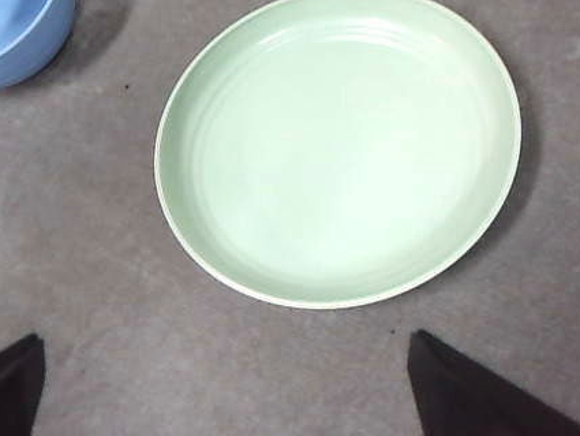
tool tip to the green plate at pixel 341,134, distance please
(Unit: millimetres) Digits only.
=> 257
